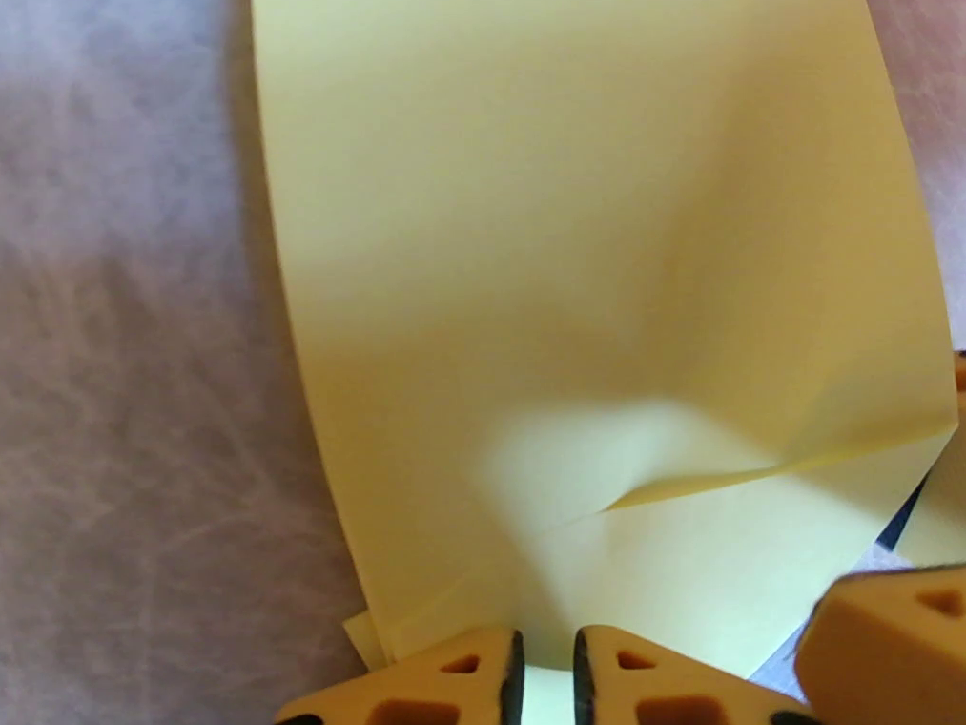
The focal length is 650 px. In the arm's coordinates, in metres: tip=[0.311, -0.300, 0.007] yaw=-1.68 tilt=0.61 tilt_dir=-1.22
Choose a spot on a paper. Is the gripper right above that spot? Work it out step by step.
Paper: at (607, 259)
Going straight down, the gripper lands at: (493, 617)
Offset right in the image ~ 0.013 m
Offset up in the image ~ 0.054 m
Image right, in the arm's axes = (cos(yaw), sin(yaw)) = (cos(-1.68), sin(-1.68)) = (-0.109, -0.994)
Image up, in the arm's axes = (-sin(yaw), cos(yaw)) = (0.994, -0.109)
Move = offset right * image right + offset up * image up = 0.013 * (-0.109, -0.994) + 0.054 * (0.994, -0.109) = (0.052, -0.019) m
New position = tip + move = (0.311, -0.300) + (0.052, -0.019) = (0.363, -0.319) m
Distance to move = sqrt(0.052**2 + (-0.019)**2) = 0.055 m
Lined up (within 0.02 m)? 0.055 >= 0.02, so no
